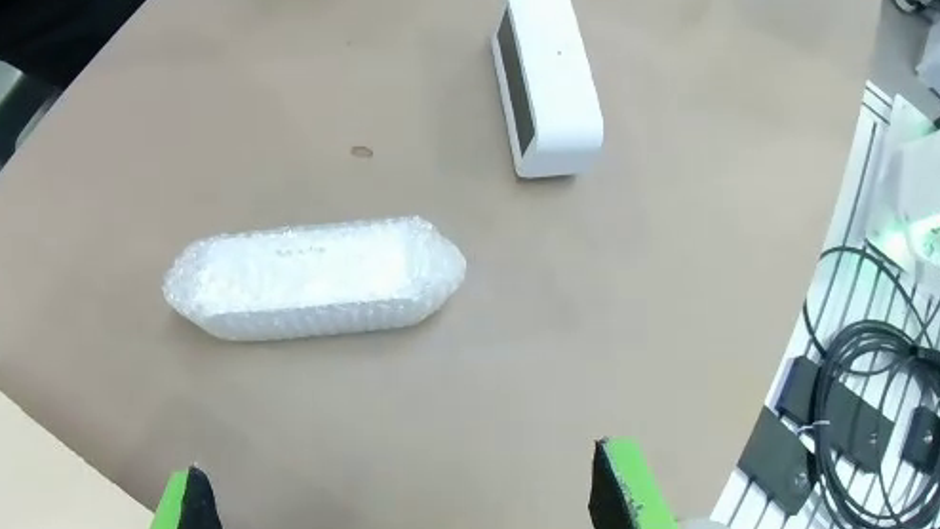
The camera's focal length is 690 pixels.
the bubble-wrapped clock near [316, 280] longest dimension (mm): 184
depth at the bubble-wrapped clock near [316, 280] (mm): 395
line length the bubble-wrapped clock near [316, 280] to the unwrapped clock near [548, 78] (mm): 208
